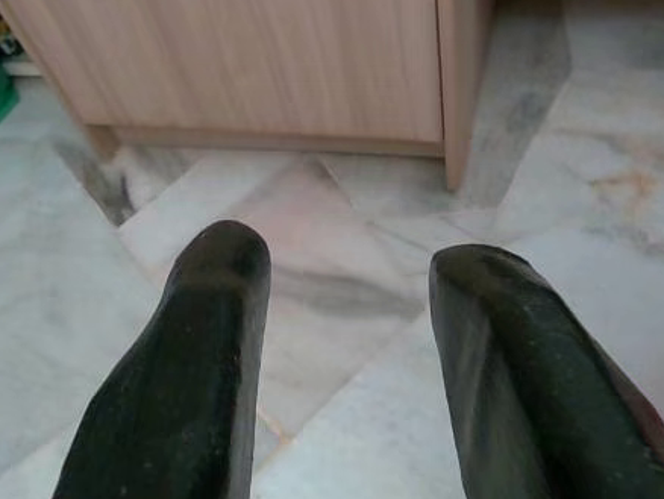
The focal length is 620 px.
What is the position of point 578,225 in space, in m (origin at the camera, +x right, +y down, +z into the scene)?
(0.299, -0.030, 0.763)

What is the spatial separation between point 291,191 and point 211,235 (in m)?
0.778

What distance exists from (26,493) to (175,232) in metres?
0.367

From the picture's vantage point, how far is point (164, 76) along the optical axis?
79.0cm

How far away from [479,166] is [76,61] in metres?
0.564

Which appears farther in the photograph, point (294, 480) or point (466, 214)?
point (466, 214)

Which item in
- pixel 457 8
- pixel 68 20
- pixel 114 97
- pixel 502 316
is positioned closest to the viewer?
pixel 502 316

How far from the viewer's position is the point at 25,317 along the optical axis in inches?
32.71

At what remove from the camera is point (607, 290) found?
70.7cm

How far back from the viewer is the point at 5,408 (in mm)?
758

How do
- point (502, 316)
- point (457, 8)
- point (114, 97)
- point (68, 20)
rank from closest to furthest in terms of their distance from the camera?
point (502, 316), point (457, 8), point (68, 20), point (114, 97)

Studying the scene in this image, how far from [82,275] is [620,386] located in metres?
0.878

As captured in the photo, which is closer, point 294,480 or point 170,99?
point 294,480

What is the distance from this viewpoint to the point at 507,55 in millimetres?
964

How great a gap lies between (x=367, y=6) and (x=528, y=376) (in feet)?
2.034

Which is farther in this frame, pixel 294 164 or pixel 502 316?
pixel 294 164

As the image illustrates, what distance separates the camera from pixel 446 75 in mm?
674

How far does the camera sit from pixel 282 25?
675mm

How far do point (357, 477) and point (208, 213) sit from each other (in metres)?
0.423

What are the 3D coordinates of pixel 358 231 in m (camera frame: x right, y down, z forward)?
(0.034, -0.024, 0.813)

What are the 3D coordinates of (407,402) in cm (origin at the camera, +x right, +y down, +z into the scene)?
(7.9, 16.3, 66.8)

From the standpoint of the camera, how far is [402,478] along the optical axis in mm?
623

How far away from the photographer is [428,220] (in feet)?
2.640
